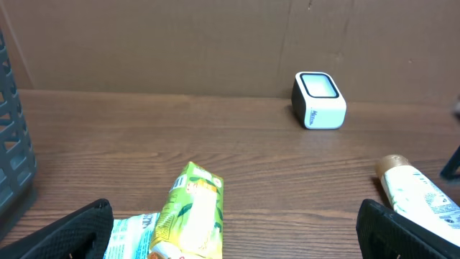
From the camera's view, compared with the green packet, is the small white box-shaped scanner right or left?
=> right
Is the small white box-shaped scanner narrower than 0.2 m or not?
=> yes
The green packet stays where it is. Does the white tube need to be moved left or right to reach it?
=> left
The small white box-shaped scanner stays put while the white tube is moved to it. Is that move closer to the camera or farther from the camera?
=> farther
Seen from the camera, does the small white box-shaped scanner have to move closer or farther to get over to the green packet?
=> closer
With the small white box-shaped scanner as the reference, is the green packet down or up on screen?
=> down
